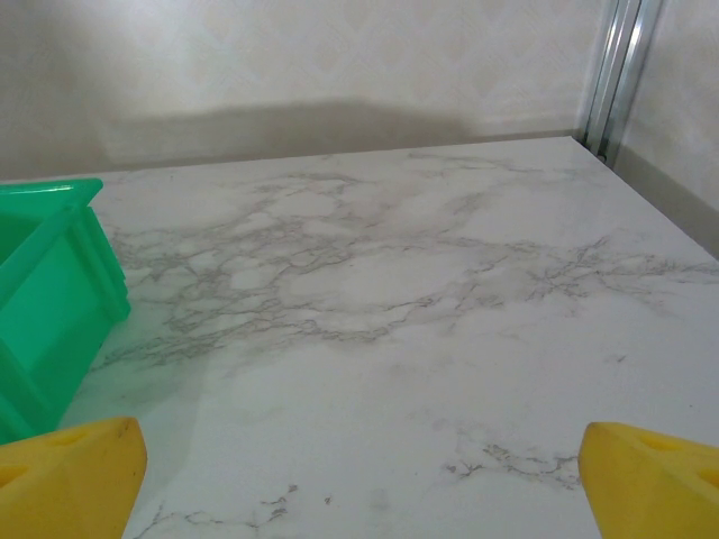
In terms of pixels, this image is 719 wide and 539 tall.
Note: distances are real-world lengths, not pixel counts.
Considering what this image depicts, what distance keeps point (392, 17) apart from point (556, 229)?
0.814ft

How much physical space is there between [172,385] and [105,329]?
2.35 inches

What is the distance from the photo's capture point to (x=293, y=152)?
0.480m

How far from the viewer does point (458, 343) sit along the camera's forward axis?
24.2 centimetres

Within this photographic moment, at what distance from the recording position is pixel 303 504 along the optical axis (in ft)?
0.582

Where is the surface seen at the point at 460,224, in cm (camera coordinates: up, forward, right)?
(3.7, 33.7, 7.7)

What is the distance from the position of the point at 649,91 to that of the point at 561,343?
1.027 feet

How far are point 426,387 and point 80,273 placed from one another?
0.605ft

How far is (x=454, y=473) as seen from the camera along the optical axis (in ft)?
0.604

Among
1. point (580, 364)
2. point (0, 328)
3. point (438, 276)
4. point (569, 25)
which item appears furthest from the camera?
point (569, 25)

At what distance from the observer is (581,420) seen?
200mm

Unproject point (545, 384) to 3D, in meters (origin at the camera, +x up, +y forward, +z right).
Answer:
(-0.055, 0.217, 0.092)

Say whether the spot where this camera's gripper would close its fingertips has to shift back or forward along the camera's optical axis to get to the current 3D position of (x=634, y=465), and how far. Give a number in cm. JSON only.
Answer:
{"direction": "back", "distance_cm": 1.7}

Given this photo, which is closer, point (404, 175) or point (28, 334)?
point (28, 334)

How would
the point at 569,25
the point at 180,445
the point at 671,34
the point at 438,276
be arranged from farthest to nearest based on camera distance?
the point at 569,25 > the point at 671,34 > the point at 438,276 > the point at 180,445

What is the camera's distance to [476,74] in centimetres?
44.3

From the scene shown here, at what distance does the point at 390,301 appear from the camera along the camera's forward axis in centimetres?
27.2

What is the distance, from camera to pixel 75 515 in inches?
2.90

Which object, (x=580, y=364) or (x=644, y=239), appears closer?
(x=580, y=364)

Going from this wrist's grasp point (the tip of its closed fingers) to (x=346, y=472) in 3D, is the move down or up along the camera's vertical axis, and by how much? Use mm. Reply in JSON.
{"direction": "down", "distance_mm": 49}

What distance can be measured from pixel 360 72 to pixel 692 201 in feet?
1.041

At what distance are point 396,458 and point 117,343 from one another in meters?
0.174

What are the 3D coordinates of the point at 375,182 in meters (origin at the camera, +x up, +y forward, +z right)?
(0.082, 0.398, 0.015)

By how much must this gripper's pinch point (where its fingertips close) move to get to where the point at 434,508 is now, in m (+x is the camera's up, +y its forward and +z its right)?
(-0.057, 0.080, 0.029)

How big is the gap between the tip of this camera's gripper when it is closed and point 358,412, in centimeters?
12.1

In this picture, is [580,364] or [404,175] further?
[404,175]

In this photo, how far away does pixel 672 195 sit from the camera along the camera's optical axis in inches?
15.28
